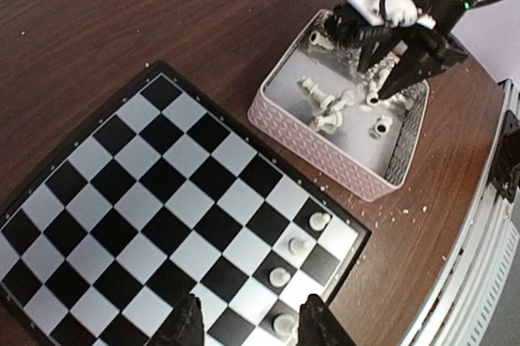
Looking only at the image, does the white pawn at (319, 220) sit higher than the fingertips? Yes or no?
Yes
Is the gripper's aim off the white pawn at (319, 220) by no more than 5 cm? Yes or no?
No
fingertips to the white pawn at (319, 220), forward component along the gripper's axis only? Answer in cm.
16.6 cm
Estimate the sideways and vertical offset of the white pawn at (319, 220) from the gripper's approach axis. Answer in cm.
Right by 6.3 cm; down by 9.2 cm
